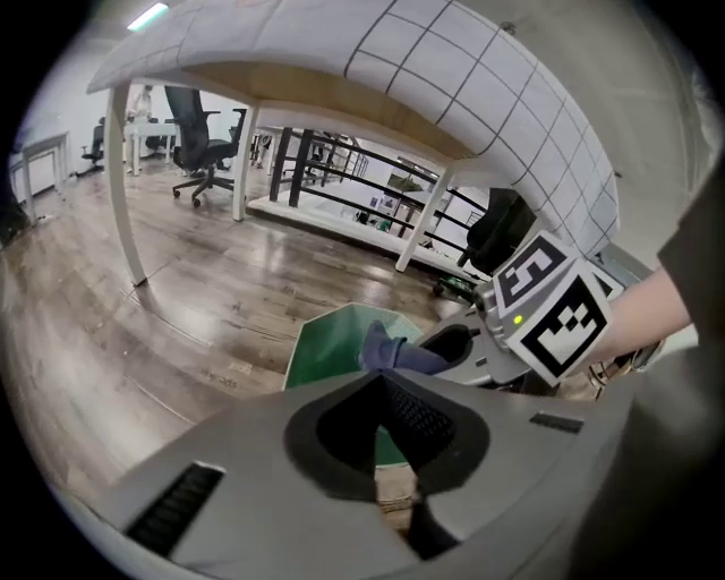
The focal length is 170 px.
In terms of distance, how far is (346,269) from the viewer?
87.0 centimetres

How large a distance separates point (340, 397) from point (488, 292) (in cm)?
13.2

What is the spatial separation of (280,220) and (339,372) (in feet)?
3.394

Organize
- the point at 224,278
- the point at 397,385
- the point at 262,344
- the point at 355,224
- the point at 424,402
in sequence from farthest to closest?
the point at 355,224 > the point at 224,278 > the point at 262,344 > the point at 397,385 > the point at 424,402

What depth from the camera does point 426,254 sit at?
1.262m

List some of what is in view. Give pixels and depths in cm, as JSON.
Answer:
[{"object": "bin", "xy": [323, 347], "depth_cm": 26.9}, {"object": "sock", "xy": [391, 351], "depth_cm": 15.2}]

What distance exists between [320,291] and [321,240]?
47.5 centimetres

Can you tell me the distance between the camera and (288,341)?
45.1 centimetres

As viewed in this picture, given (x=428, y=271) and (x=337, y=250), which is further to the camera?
(x=428, y=271)

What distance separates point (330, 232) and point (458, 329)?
1.031 metres

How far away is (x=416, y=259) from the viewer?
3.835 ft

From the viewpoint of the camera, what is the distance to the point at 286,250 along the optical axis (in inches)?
31.18

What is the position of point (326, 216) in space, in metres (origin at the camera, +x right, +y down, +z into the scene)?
(-0.339, -0.482, 1.123)

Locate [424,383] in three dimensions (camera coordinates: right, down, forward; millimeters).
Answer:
(27, 54, 84)

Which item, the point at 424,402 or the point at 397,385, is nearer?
the point at 424,402

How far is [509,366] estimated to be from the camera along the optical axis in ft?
0.288

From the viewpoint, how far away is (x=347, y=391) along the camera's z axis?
7.7 centimetres

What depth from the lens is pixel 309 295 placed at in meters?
0.631
